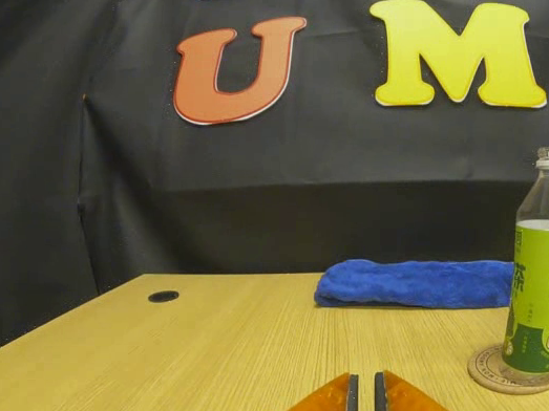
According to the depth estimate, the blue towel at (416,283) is 0.393 metres from the camera.
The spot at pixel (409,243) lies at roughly 0.545 metres from the camera.
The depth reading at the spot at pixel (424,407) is 0.094 metres.
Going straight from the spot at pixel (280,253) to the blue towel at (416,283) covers 0.281 metres.
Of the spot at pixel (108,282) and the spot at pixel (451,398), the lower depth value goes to the spot at pixel (451,398).
